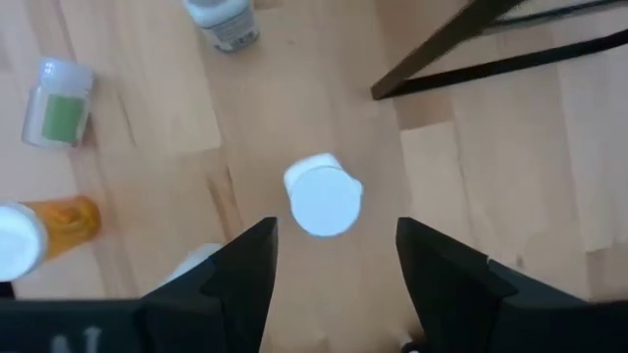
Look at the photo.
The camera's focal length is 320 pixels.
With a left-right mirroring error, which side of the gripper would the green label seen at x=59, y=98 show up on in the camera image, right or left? right
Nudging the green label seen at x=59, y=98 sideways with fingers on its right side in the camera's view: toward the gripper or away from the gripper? away from the gripper
